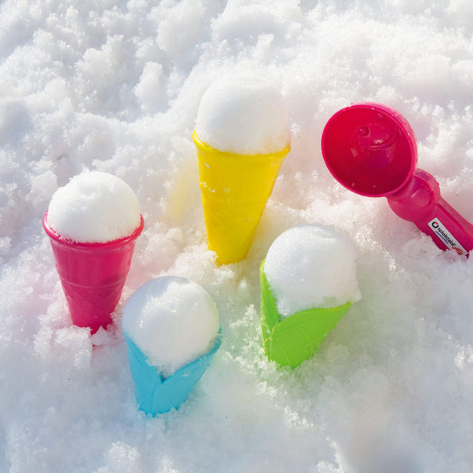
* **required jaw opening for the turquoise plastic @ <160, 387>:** 6.1 centimetres
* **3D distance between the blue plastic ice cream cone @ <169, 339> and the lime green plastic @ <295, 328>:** 9.2 centimetres
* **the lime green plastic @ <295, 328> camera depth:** 55.0 centimetres
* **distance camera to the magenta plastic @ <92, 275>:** 57.4 centimetres
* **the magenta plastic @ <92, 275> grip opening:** 6.7 centimetres
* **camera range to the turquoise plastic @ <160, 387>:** 53.2 centimetres
